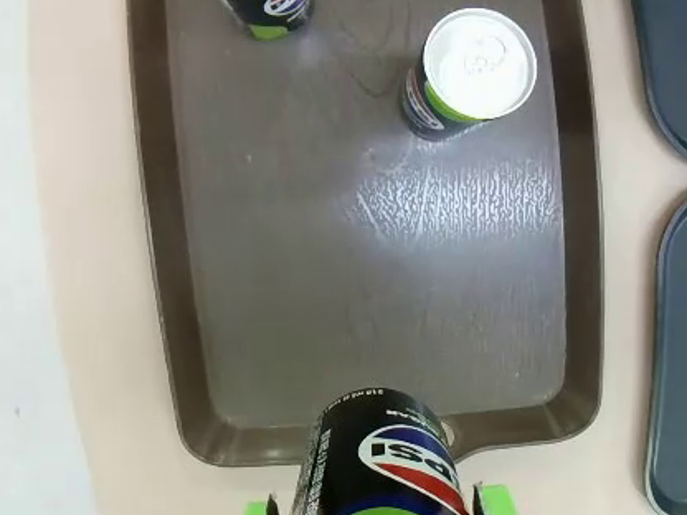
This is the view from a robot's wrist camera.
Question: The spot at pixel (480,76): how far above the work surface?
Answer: Roughly 4.8 in

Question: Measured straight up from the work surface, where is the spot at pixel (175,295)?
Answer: Roughly 0.7 in

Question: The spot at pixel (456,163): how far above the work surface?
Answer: Roughly 0.0 in

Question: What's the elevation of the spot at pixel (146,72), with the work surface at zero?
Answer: Roughly 0.8 in

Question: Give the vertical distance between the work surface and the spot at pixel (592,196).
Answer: Roughly 0.9 in

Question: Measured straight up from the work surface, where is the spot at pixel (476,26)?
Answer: Roughly 4.7 in

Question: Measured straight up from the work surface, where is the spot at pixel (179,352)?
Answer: Roughly 0.8 in

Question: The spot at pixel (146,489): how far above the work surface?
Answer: Roughly 0.0 in

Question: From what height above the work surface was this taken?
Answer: Roughly 15.3 in

